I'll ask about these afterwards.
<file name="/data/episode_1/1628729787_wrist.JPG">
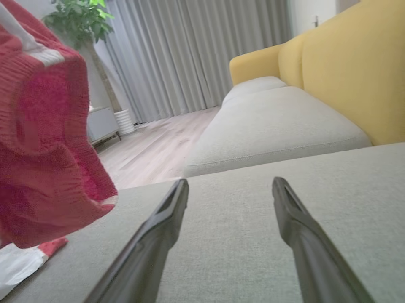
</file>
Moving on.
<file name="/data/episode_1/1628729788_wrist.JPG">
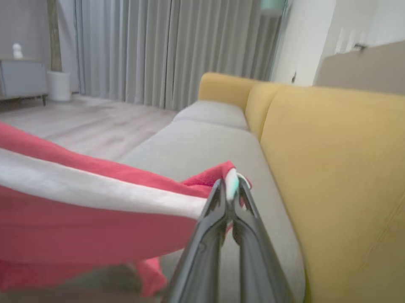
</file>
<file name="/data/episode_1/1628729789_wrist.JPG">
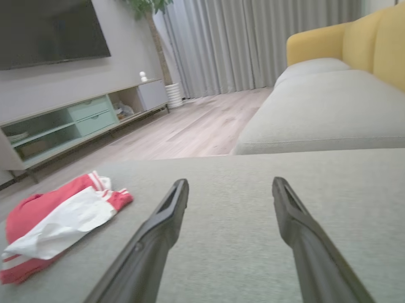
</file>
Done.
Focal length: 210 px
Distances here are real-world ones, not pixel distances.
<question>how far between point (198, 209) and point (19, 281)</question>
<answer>0.228 metres</answer>
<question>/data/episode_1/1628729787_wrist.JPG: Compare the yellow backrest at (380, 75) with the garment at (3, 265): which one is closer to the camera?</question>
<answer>The garment</answer>
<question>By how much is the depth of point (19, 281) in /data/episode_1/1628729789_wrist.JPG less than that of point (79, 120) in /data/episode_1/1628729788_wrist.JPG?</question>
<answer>1.971 metres</answer>
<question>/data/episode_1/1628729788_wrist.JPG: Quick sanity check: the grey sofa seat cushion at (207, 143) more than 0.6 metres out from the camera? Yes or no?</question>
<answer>Yes</answer>
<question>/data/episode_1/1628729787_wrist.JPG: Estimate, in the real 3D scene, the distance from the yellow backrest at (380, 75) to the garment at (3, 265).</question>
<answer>0.804 metres</answer>
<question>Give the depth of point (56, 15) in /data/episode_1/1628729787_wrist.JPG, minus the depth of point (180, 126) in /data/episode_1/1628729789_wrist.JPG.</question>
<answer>0.441 metres</answer>
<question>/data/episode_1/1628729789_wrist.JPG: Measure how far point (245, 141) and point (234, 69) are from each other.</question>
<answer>3.299 metres</answer>
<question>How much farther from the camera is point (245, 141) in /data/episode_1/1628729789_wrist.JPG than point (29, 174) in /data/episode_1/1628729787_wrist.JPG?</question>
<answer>0.462 metres</answer>
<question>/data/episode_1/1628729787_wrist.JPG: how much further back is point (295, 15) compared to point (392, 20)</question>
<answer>2.169 metres</answer>
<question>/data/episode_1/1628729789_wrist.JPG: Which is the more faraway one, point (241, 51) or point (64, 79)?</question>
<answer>Point (241, 51)</answer>
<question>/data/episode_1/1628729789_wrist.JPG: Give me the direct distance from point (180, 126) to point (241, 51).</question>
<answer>1.925 metres</answer>
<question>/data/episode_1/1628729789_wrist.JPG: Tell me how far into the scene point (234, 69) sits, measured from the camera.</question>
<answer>3.585 metres</answer>
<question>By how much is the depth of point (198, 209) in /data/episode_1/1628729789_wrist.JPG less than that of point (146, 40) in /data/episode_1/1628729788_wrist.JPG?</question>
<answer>2.951 metres</answer>
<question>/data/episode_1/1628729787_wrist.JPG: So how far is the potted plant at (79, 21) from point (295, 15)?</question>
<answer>2.717 metres</answer>
